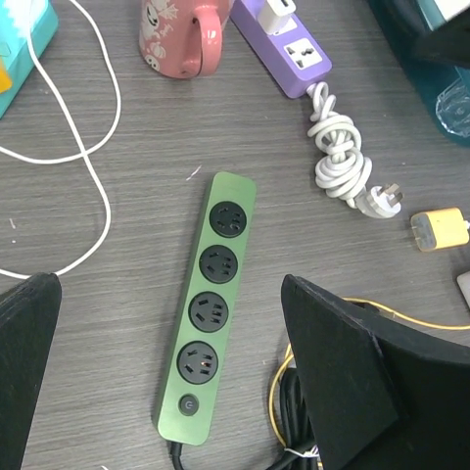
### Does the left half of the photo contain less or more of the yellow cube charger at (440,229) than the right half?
less

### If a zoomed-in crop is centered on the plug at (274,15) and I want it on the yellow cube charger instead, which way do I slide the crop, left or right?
right

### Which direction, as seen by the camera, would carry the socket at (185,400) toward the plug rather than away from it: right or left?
right

